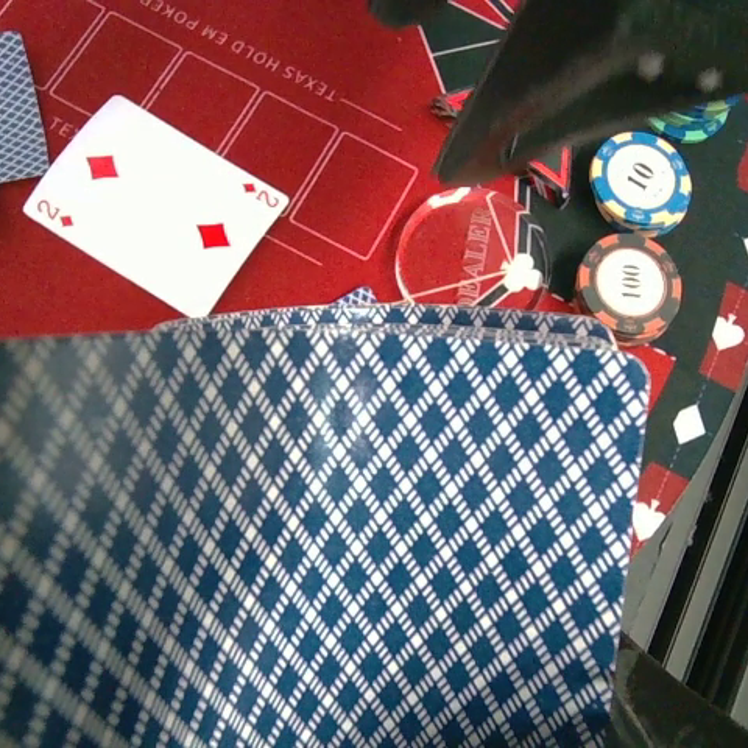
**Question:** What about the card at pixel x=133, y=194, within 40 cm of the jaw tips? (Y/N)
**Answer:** Y

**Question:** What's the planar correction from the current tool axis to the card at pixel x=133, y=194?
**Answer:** 9.9 cm to the left, 3.4 cm up

